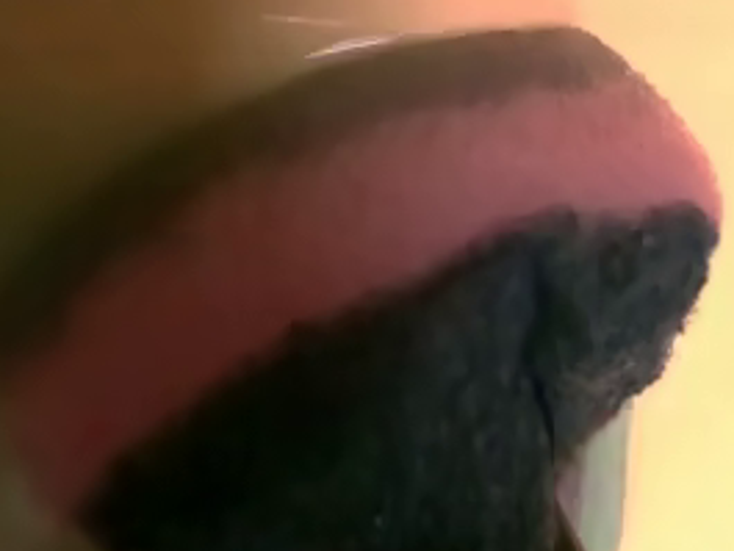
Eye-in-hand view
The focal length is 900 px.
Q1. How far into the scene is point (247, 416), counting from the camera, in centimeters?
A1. I'd estimate 8.2 centimetres.

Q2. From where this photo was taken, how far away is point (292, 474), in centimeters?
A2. About 8.2 centimetres.

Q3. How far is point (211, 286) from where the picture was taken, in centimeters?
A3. Roughly 8.1 centimetres.

